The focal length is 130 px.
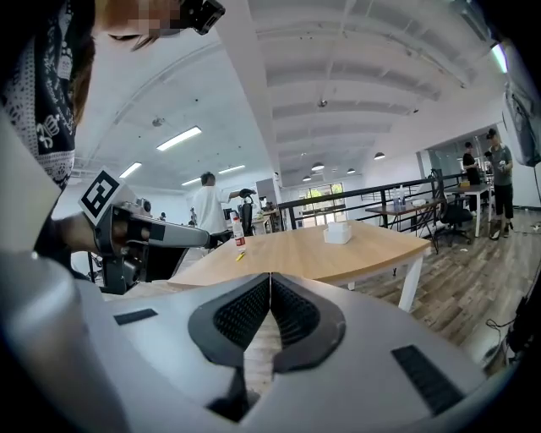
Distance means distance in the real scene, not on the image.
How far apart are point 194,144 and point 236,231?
4642 millimetres

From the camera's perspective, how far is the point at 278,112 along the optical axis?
3098 millimetres

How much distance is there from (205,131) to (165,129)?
1.202 metres

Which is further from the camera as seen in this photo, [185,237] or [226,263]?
[226,263]

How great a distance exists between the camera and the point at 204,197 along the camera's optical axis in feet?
5.622

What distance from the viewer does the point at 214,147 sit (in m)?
4.344

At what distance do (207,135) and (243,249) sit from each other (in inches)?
170.94

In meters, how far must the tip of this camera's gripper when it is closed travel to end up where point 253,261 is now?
0.537

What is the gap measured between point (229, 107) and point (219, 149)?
2.215 meters

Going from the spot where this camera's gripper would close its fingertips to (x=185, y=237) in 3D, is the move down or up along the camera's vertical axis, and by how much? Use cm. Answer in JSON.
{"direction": "up", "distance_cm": 2.3}

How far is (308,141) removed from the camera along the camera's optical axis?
4.700 metres

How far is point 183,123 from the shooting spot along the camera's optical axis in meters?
2.637

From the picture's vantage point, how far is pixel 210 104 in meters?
2.302

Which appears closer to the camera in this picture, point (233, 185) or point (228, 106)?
point (228, 106)

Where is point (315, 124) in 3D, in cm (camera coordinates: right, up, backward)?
(151.3, 301.6, -371.8)

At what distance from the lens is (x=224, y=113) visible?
2786 mm

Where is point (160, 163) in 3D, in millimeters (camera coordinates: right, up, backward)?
(-4592, 2055, -4107)

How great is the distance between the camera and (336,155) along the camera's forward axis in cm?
570.4

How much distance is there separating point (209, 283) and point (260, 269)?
218 millimetres

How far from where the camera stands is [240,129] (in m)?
3.680

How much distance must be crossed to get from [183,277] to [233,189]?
5878mm

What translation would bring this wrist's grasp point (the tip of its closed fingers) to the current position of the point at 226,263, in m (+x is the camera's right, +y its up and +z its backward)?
(-0.230, -0.211, -0.521)

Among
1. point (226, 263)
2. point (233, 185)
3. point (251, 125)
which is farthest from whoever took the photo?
point (233, 185)

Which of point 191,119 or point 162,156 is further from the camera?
point 162,156

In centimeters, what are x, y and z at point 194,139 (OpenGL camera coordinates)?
(-251.4, 244.4, -349.8)

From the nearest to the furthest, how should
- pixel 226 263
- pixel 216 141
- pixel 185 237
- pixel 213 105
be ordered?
pixel 185 237 < pixel 226 263 < pixel 213 105 < pixel 216 141

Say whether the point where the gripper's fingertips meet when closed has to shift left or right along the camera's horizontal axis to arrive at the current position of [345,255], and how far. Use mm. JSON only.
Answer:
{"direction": "right", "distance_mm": 313}
